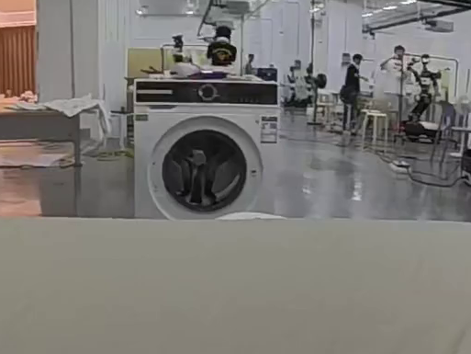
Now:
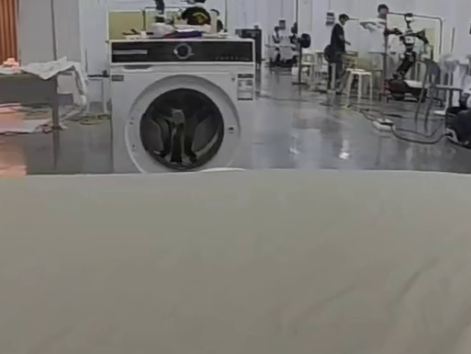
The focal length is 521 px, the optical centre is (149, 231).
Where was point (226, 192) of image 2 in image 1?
[254, 237]
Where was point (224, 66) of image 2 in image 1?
[248, 108]
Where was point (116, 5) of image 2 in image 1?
[134, 42]
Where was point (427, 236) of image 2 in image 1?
[467, 292]
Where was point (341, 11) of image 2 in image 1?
[356, 51]
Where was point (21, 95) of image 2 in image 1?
[42, 130]
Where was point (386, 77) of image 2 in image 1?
[401, 119]
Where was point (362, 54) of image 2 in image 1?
[377, 95]
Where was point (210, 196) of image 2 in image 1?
[239, 240]
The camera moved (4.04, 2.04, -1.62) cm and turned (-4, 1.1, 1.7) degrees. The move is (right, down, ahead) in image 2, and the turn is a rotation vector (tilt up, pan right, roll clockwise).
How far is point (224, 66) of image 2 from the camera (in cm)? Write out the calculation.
Match in image 1: (248, 108)
Lens distortion: too large to triangulate
Depth by eye: about 200.8 cm
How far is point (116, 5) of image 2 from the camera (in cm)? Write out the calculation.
Match in image 1: (134, 42)
Lens distortion: too large to triangulate
Depth by eye: about 758.0 cm
